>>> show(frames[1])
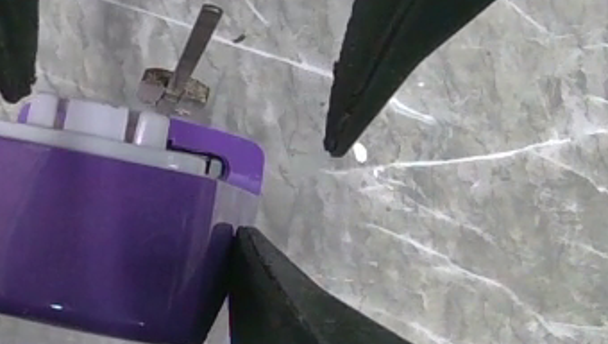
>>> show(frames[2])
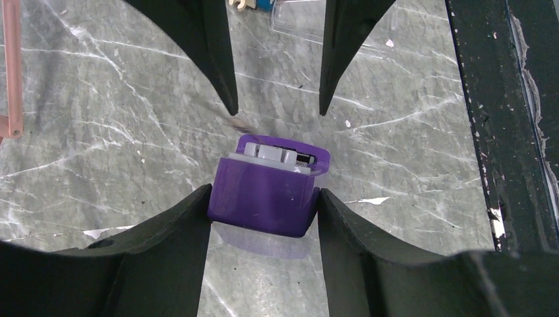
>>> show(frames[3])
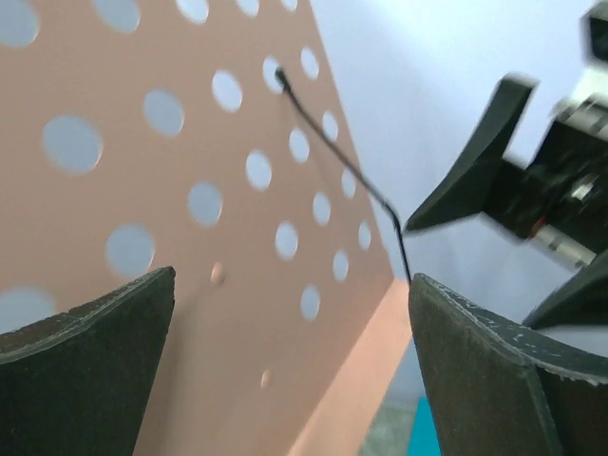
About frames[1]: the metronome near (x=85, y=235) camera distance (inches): 4
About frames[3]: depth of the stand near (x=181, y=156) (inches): 7
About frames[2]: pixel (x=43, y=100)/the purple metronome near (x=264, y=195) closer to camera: purple metronome near (x=264, y=195)
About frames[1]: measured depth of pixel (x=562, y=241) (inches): 13
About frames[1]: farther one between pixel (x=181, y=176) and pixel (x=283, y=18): pixel (x=283, y=18)
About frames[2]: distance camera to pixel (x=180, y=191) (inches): 12
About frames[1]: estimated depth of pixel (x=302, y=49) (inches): 13
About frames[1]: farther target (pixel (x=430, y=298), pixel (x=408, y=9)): pixel (x=430, y=298)
